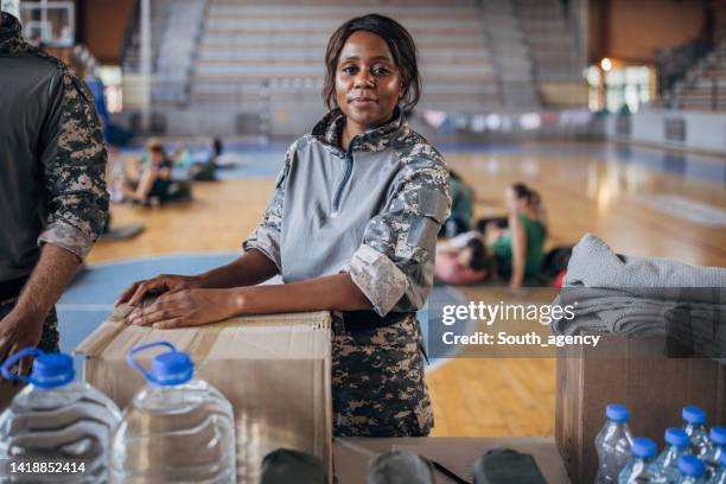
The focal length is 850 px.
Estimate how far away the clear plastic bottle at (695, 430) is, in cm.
116.4
